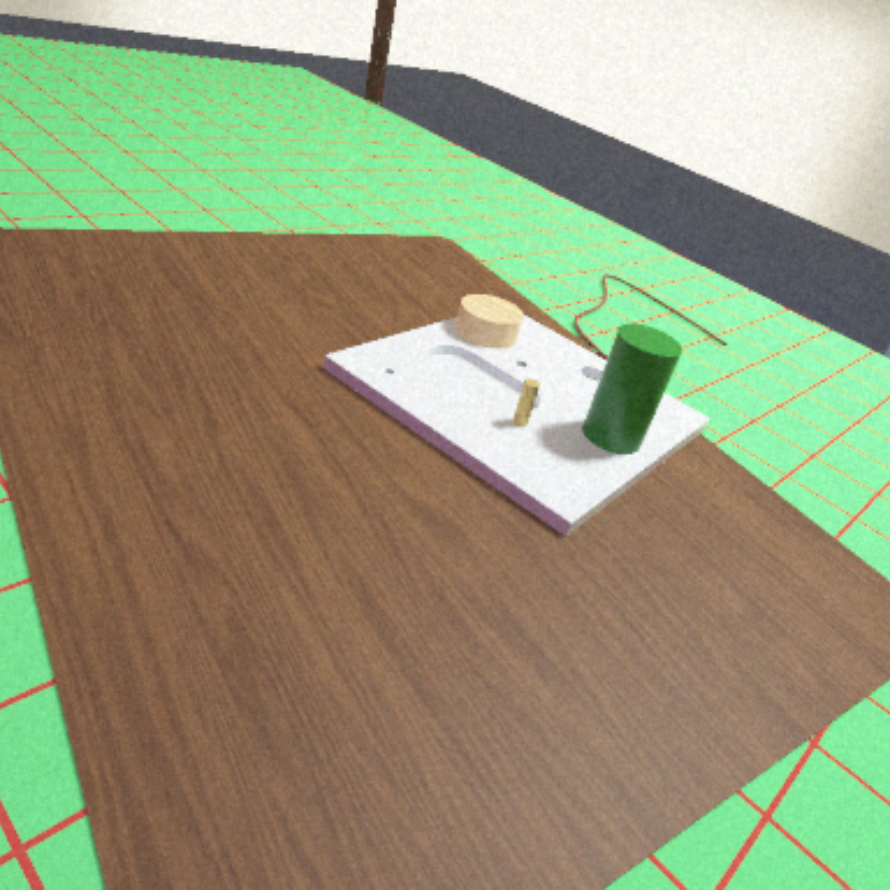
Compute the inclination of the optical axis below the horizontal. About 34 degrees
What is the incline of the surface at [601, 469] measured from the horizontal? About 0 degrees
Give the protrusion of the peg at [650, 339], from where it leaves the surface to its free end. About 68 millimetres
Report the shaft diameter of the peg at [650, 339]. About 39 millimetres
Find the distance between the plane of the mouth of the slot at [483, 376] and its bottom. About 7 millimetres
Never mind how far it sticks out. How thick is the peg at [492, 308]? About 46 millimetres
